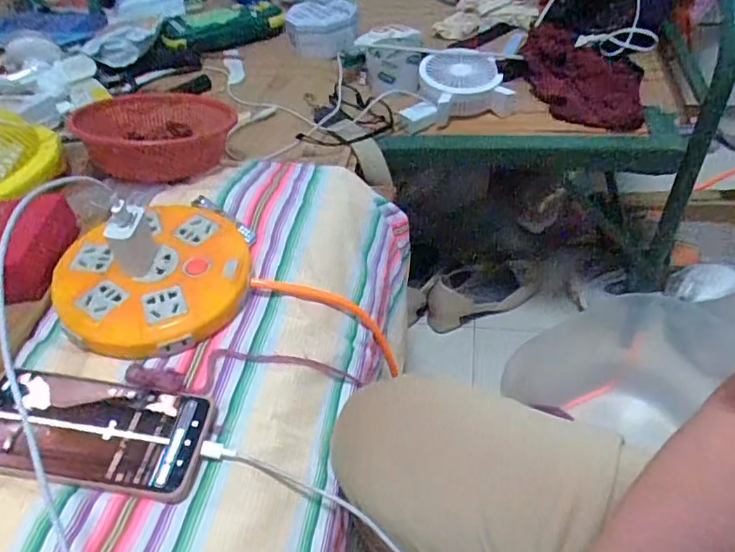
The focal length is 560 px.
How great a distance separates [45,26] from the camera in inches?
47.09

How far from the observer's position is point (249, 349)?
46.8cm

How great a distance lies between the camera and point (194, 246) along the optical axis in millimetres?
516

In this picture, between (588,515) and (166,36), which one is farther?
(166,36)

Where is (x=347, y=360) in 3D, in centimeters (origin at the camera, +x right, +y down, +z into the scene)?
(-1.8, 7.7, 51.5)

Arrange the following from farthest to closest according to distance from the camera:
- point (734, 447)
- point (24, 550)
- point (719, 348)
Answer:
point (719, 348) > point (24, 550) > point (734, 447)

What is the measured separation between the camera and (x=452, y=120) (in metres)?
0.819

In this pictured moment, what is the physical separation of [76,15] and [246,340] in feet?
3.432

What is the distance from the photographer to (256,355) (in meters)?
0.466

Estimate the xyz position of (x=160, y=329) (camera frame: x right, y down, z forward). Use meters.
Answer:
(-0.165, 0.043, 0.452)

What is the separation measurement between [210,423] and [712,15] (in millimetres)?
1162

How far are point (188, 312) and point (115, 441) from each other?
4.40 inches

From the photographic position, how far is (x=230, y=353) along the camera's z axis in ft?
1.522

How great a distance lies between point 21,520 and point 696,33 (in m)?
1.287

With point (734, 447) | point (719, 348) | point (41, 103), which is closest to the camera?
point (734, 447)

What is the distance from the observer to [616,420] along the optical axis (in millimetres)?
922

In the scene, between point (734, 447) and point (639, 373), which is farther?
point (639, 373)

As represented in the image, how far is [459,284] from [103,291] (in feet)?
2.456

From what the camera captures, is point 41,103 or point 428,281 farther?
point 428,281

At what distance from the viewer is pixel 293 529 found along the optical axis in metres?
0.412

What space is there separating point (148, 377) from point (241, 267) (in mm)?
131

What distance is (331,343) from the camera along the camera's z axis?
0.510 m

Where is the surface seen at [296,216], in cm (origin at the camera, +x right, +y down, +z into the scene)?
(-7.5, -6.3, 59.5)
